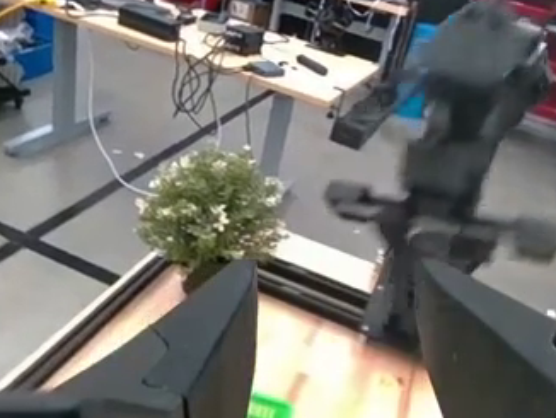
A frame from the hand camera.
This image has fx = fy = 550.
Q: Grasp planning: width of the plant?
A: about 7.1 inches
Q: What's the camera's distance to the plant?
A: about 27.2 inches
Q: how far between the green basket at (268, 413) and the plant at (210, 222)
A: about 9.2 inches
